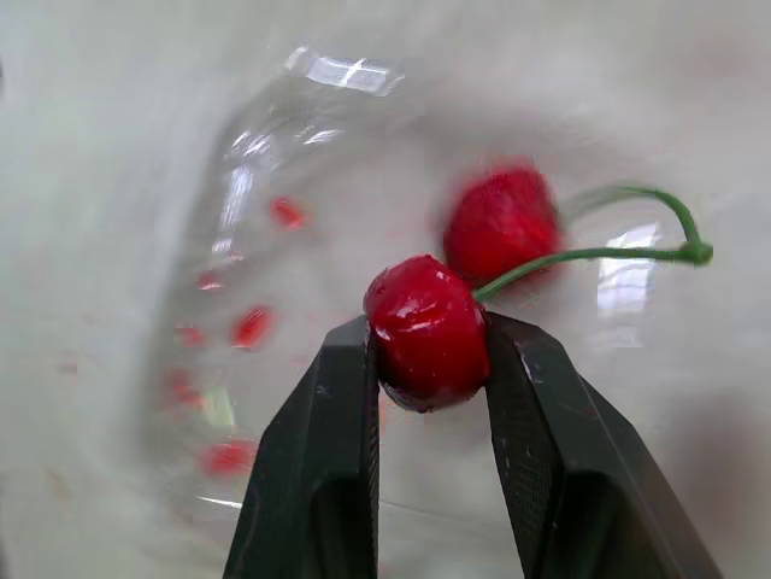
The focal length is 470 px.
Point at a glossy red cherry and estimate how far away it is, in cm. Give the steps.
Position in the image: (427, 320)
Endpoints: (412, 259), (444, 406)
Span in pixels = sqrt((444 - 412)^2 + (406 - 259)^2) = 150 px
Real span ≈ 2.8 cm
Distance = focal length * real span / span in pixels = 470 * 2.8 / 150 = 8.8 cm
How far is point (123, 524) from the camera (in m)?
0.127
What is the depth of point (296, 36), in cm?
13.6
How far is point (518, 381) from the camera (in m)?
0.071
